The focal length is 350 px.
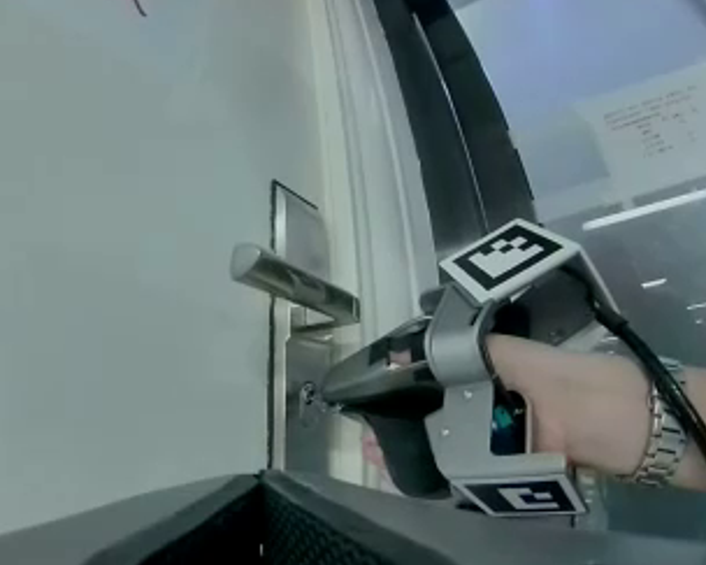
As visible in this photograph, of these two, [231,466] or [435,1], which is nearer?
[231,466]

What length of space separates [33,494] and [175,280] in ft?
0.49

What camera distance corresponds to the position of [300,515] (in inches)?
3.10

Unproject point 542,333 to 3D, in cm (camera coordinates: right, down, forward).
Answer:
(11.5, 2.9, 21.0)

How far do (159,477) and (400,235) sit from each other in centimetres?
36.0

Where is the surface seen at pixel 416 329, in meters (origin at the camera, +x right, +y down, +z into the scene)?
(0.040, 0.028, 0.223)

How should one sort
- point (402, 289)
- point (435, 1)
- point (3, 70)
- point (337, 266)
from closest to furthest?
point (3, 70), point (337, 266), point (402, 289), point (435, 1)

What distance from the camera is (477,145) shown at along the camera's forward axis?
0.77 metres

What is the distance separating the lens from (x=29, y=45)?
13.6 cm

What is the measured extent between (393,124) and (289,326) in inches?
15.14

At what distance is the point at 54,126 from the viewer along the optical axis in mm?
148

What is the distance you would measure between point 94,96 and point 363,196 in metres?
0.29

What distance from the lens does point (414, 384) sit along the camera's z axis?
8.35 inches

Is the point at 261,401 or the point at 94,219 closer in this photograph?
the point at 94,219

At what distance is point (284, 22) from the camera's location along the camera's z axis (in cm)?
43.5

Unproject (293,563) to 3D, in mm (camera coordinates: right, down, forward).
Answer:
(-12, 76, 78)

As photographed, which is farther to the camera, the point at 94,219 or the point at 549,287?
the point at 549,287

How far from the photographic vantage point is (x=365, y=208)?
1.313 feet

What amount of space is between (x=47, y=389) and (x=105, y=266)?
0.08m

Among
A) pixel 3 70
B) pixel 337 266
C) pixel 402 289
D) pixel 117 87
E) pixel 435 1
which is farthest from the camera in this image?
pixel 435 1

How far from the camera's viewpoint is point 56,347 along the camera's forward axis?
0.430ft

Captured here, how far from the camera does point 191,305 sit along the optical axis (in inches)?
8.37

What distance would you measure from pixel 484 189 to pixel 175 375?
71.0 cm
